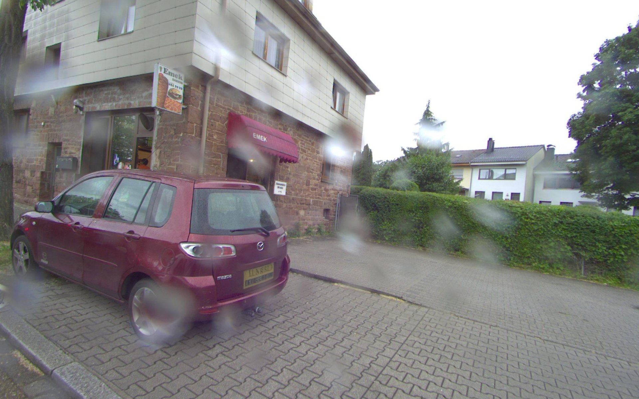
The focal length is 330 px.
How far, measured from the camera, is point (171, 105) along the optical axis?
23.5ft

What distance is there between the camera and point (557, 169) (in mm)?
36452

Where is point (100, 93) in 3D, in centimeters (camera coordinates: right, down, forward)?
(-623, -311, 925)

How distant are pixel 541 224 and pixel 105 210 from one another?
11777mm

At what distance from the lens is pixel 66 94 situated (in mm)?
10201

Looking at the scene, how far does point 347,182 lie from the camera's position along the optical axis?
15262 mm

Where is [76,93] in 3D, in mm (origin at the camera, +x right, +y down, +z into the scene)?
(-7357, -3326, 9877)

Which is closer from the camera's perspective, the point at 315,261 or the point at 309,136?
the point at 315,261

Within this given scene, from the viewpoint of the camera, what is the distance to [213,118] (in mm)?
8044

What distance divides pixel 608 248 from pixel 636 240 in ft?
2.16

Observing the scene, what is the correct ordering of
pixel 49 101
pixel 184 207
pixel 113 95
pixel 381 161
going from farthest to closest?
1. pixel 381 161
2. pixel 49 101
3. pixel 113 95
4. pixel 184 207

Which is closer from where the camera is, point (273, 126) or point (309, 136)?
point (273, 126)

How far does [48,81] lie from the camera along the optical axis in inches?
403

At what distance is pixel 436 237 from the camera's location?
473 inches

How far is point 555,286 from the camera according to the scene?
26.7 feet

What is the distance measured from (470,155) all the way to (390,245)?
36.8 m

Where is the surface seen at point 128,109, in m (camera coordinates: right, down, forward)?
(-5.04, -2.49, 8.59)

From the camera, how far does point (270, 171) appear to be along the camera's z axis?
10510 mm

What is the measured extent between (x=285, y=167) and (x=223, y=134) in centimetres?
289

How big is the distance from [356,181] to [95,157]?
32.3m

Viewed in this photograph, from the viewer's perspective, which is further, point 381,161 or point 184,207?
point 381,161

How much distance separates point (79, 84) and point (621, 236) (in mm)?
16342

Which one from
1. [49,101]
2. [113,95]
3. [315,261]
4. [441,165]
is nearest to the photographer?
[315,261]
